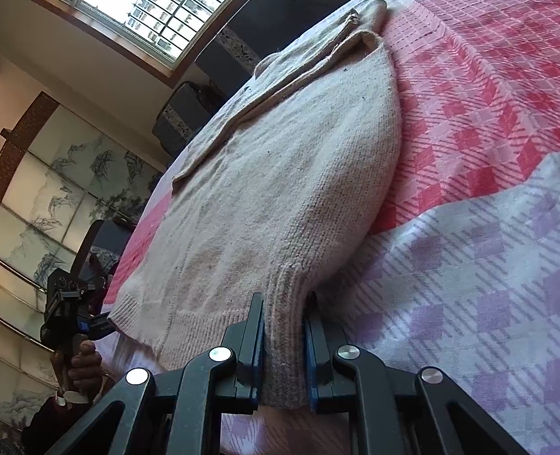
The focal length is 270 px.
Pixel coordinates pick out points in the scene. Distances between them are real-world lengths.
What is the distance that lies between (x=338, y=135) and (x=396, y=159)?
51mm

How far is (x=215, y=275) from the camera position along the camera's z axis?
20.8 cm

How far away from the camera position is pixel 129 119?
1999mm

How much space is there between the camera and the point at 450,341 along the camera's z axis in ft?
0.249

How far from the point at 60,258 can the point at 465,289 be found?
7.914 ft

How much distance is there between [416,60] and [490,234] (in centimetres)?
15.4

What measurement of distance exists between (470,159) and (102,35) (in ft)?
7.625

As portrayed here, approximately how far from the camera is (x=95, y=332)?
35.9cm

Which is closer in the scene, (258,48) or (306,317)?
(306,317)

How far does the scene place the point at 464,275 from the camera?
0.083m

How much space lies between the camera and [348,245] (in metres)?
0.119

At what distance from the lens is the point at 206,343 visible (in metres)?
0.168

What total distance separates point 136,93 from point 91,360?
2112mm

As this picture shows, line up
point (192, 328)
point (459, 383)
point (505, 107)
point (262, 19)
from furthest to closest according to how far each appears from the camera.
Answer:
point (262, 19) > point (192, 328) > point (505, 107) > point (459, 383)

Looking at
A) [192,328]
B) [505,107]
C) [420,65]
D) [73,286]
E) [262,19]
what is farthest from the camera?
[262,19]

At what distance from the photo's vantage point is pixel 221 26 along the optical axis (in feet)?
4.283

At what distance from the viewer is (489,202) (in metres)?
0.085

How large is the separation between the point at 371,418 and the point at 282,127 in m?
0.256

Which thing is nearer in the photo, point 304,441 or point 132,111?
point 304,441

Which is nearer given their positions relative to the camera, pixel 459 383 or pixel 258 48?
pixel 459 383

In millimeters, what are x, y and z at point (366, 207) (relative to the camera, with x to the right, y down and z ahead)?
(40, -10, 124)

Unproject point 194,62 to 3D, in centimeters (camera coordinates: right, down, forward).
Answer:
(-52.9, -101.8, 141.4)

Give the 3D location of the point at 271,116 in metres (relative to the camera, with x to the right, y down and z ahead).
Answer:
(-0.010, -0.129, 0.302)
